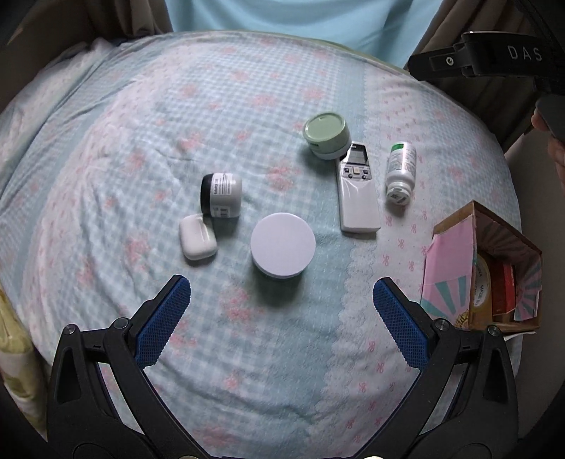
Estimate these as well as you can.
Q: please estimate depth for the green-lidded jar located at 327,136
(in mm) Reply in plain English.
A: It's 291 millimetres away.
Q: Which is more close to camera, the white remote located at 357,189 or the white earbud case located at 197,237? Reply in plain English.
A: Pretty sure it's the white earbud case.
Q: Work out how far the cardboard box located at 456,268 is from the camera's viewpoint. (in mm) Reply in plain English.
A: Estimated at 210 millimetres.
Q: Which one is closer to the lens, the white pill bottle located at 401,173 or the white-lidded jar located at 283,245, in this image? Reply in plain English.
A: The white-lidded jar is nearer.
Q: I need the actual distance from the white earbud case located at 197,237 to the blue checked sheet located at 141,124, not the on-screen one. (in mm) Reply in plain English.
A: 282 millimetres
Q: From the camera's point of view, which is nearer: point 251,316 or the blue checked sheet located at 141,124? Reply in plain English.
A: Closer: point 251,316
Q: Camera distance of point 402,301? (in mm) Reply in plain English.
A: I'd say 80 millimetres.
